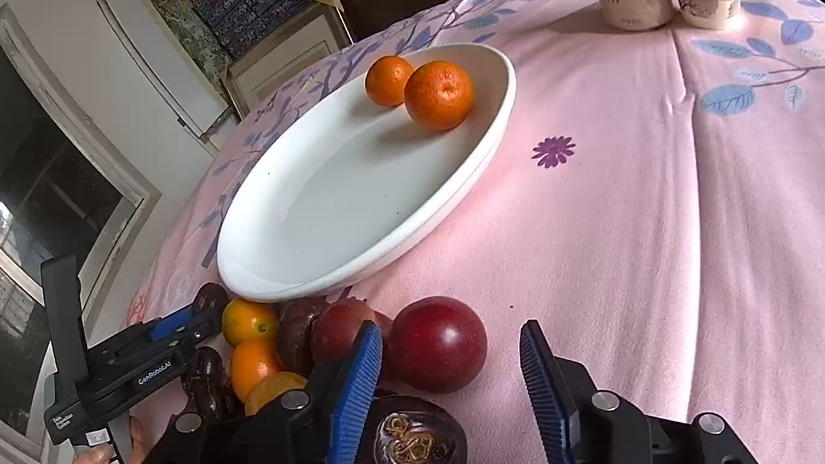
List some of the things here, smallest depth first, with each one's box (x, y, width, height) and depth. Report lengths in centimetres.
orange fruit: [244, 371, 63, 45], 14.4 cm
dark purple eggplant: [276, 297, 53, 80], 16.2 cm
orange fruit: [230, 339, 52, 63], 16.7 cm
dark purple eggplant: [181, 346, 62, 77], 17.1 cm
orange fruit: [405, 61, 69, 70], 22.4 cm
white oval plate: [217, 44, 299, 258], 26.5 cm
orange fruit: [365, 56, 48, 50], 29.0 cm

